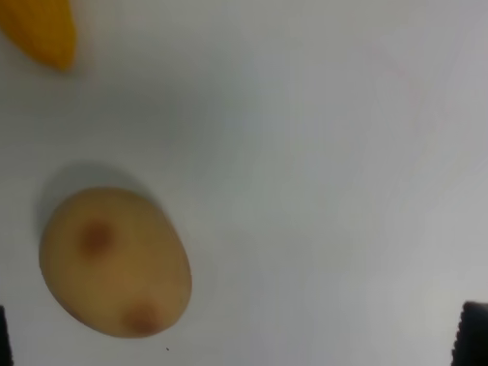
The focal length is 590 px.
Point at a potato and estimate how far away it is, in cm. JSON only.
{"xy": [112, 258], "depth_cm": 24.9}
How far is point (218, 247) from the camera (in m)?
0.305
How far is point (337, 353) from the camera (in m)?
0.307
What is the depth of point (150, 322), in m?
0.257
